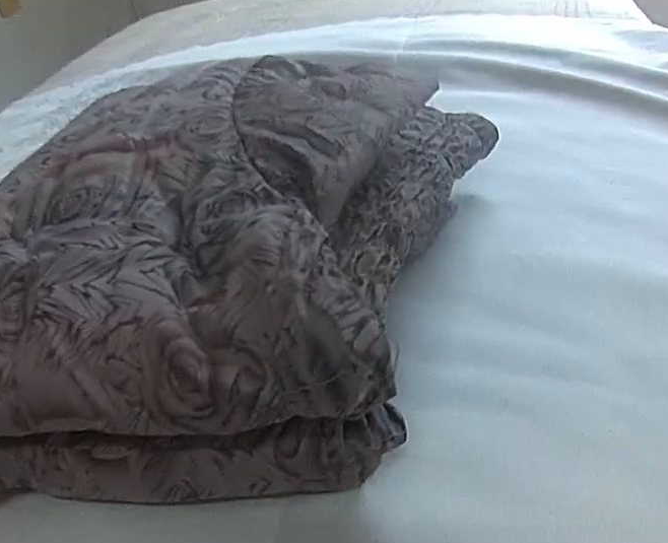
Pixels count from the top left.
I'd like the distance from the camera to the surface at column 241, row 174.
23.1 cm
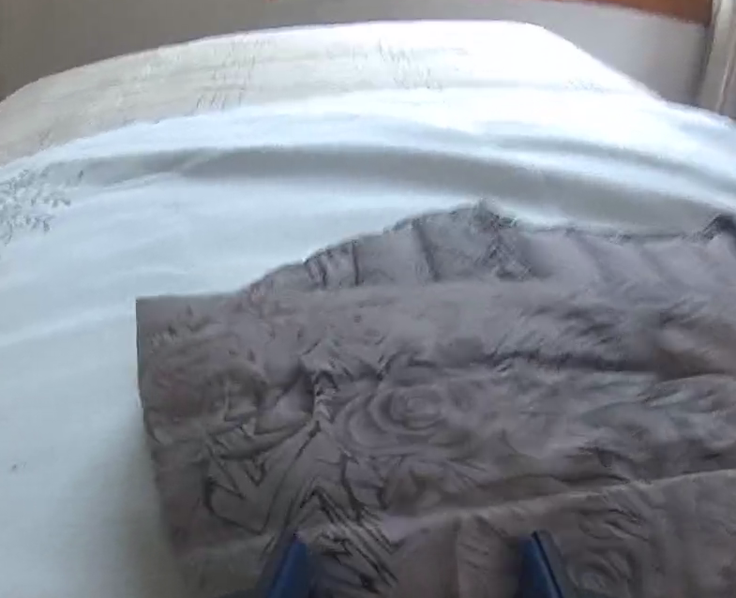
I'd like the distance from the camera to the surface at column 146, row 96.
66.3 cm
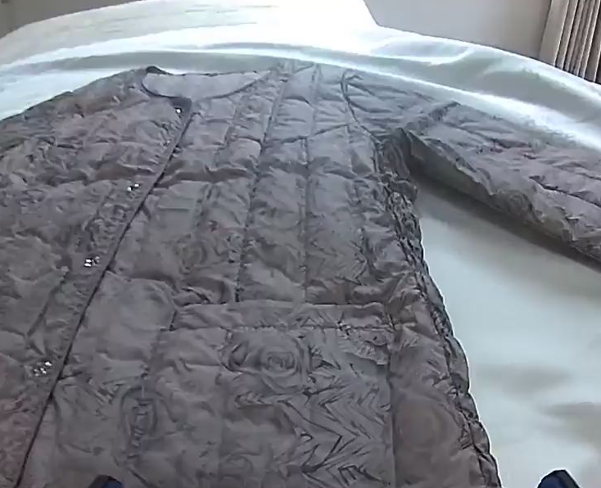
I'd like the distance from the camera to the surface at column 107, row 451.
19.4 cm
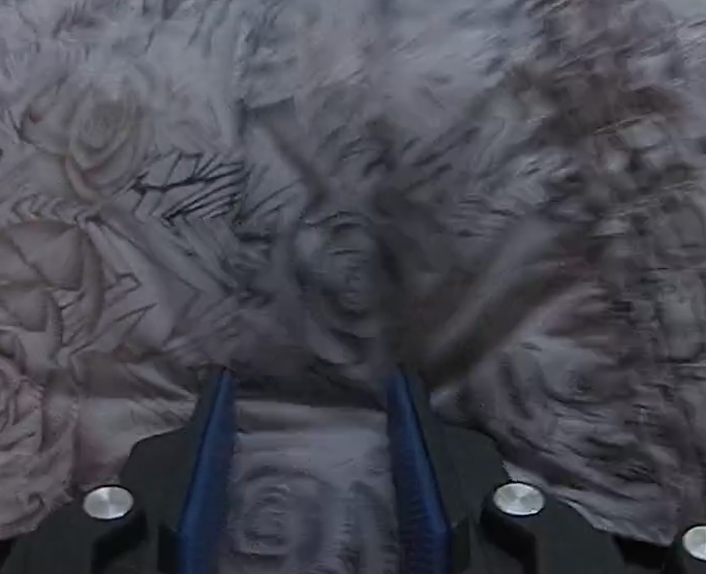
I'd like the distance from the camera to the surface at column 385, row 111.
14.3 cm
